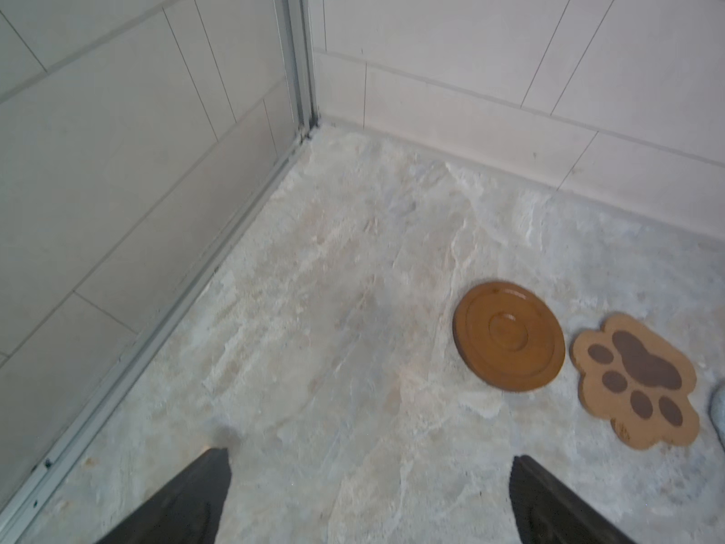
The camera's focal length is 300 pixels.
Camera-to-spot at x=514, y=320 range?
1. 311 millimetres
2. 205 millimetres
1.
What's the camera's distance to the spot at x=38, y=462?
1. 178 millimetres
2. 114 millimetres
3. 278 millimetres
3.
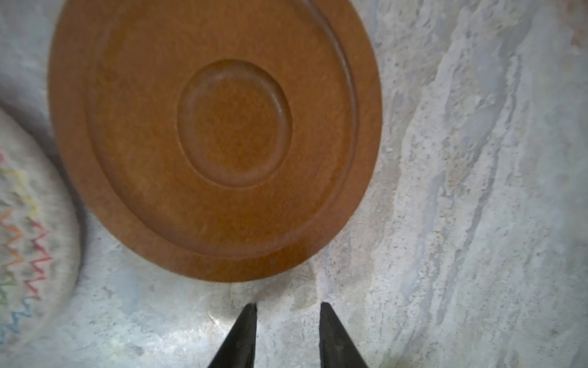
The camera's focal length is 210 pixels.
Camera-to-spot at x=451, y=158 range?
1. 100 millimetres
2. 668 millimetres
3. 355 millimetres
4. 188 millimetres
1.
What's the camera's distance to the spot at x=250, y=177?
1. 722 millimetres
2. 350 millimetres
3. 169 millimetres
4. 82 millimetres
4.
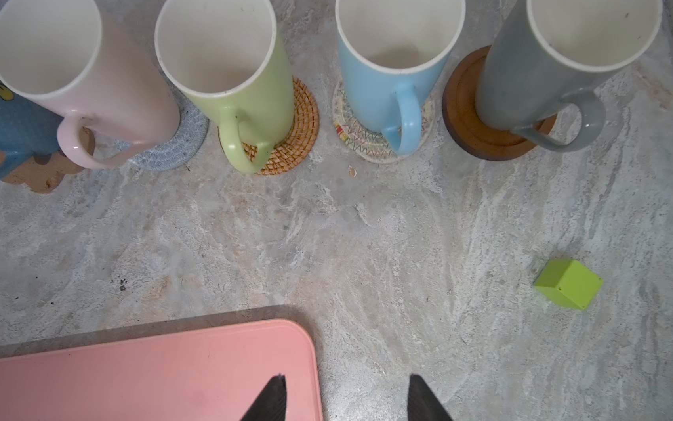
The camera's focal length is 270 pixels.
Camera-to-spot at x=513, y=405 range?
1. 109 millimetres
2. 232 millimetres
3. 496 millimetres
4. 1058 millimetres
2.
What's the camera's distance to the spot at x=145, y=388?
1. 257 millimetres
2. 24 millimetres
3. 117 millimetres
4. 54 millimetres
1.
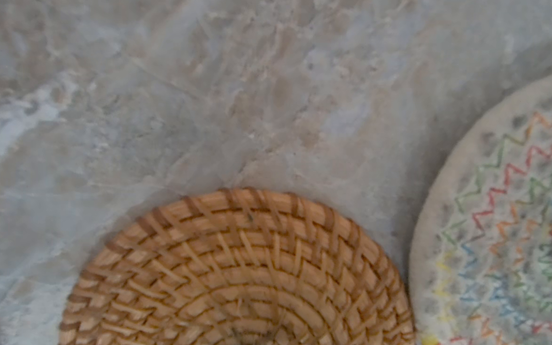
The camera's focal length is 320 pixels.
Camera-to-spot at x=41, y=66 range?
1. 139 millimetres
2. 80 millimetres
2.
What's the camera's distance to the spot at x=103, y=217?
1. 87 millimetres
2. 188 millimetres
1.
